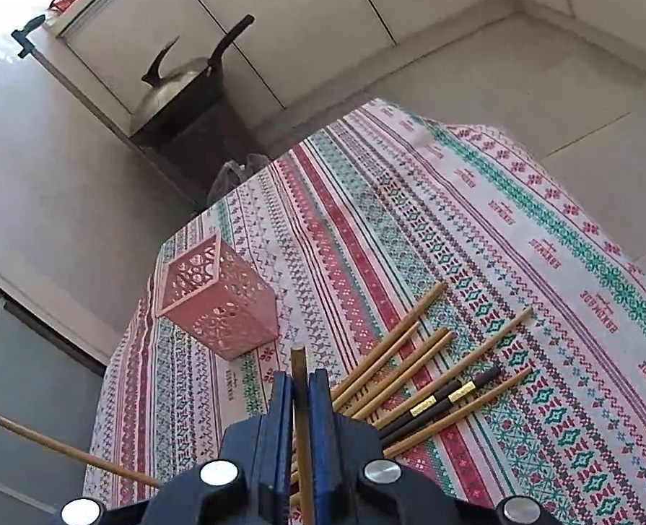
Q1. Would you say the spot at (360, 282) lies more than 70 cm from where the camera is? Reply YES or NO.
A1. NO

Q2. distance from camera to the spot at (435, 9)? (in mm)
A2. 1158 mm

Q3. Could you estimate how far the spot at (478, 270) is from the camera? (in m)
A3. 0.358 m

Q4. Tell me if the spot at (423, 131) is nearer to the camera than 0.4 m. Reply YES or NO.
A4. NO

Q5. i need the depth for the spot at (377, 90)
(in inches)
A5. 50.6 in

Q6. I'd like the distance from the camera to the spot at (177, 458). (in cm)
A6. 39.8 cm

